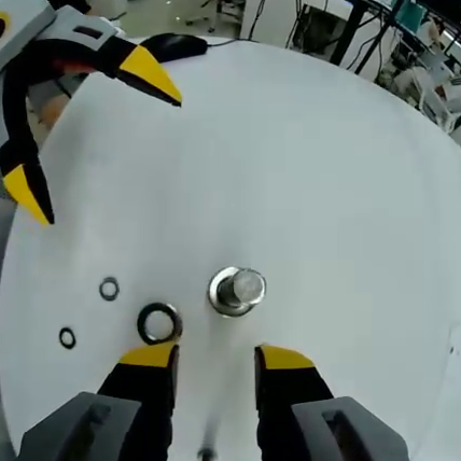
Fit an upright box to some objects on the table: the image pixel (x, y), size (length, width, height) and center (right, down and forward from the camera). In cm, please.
1. silver metal cylinder: [234, 291], [3.5, 2.6, 6.6], [0.0, 3.7, 13.8] cm

